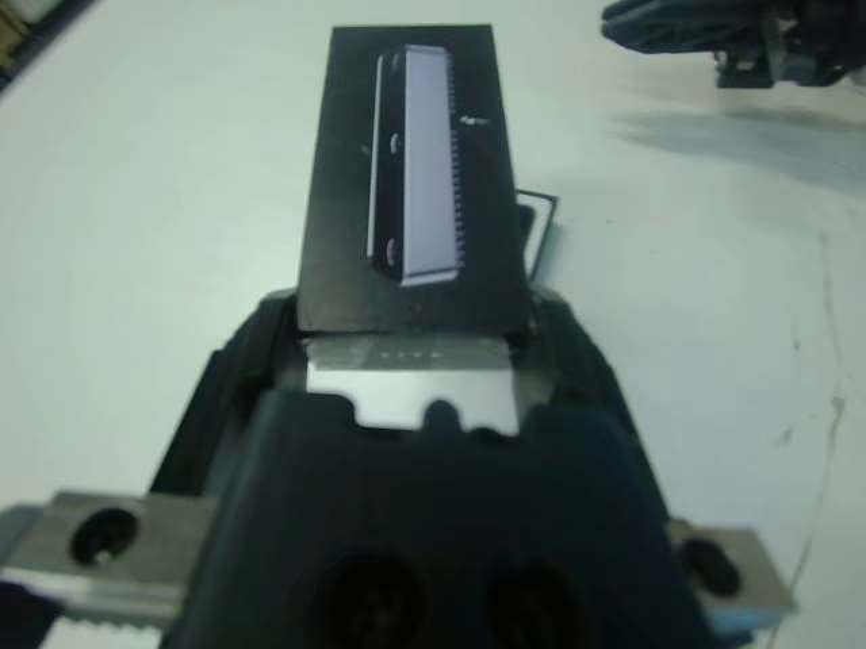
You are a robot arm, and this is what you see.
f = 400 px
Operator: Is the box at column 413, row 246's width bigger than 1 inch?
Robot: yes
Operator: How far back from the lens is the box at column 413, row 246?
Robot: 0.099 meters
